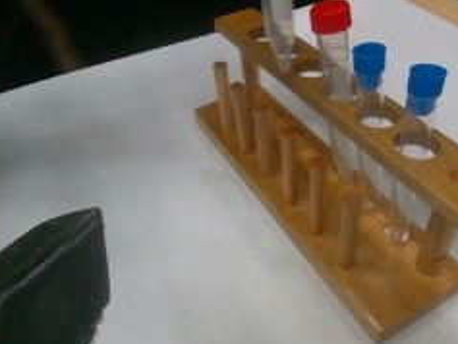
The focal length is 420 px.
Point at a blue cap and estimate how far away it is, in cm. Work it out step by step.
Position in the image: (370, 51)
Edges: (369, 43), (369, 87)
Size in the image = 87 − 43 = 44 px
Actual size ≈ 2.1 cm
Distance from the camera = focal length × actual size ÷ size in the image = 420 × 2.1 ÷ 44 = 20.0 cm
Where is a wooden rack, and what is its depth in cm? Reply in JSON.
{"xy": [393, 281], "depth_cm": 23.7}
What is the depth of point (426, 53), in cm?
43.8
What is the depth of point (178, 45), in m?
0.479
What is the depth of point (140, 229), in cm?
29.4
